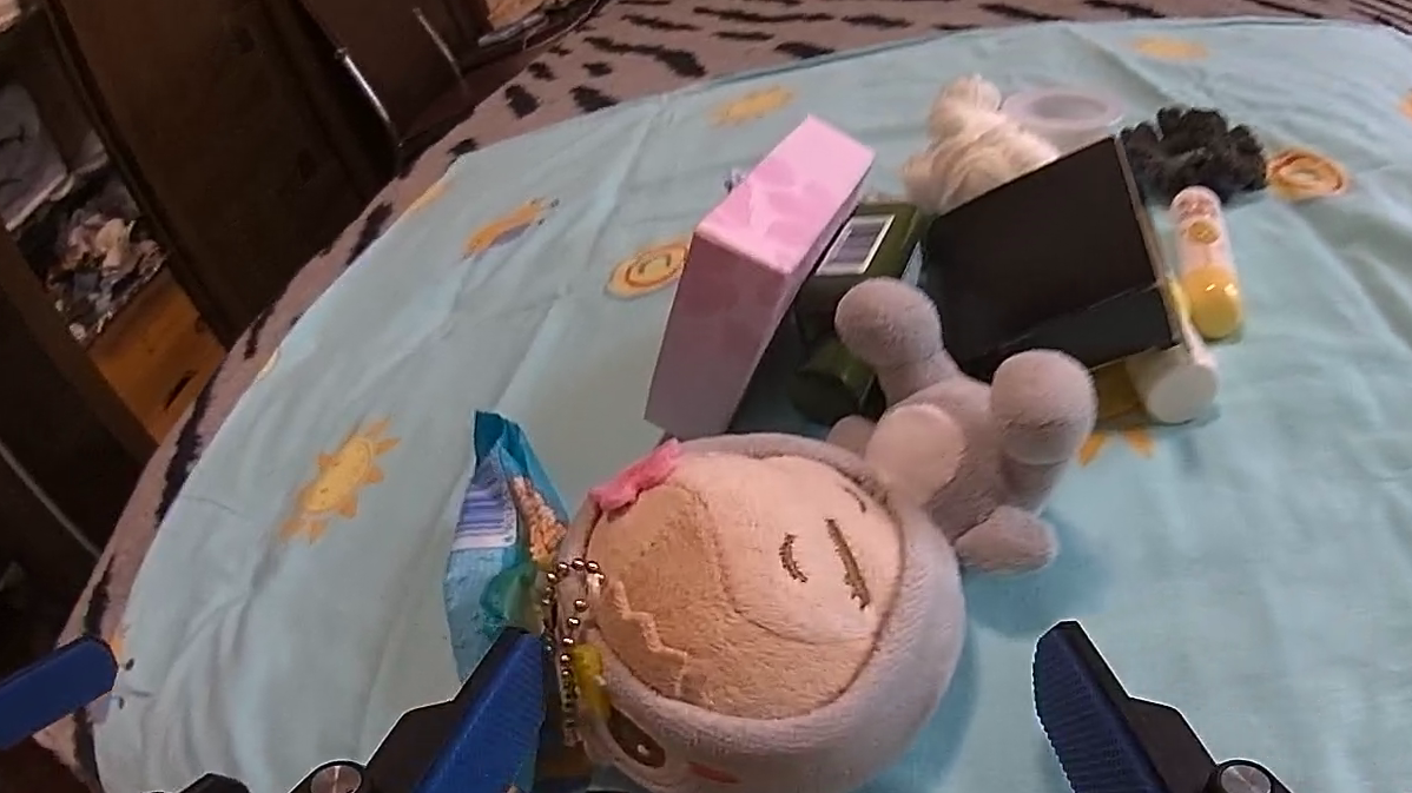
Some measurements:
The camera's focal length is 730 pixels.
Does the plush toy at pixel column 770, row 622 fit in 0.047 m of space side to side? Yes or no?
no
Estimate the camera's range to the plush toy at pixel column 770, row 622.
It's 108 mm away.
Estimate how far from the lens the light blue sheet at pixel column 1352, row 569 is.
It's about 127 mm away.
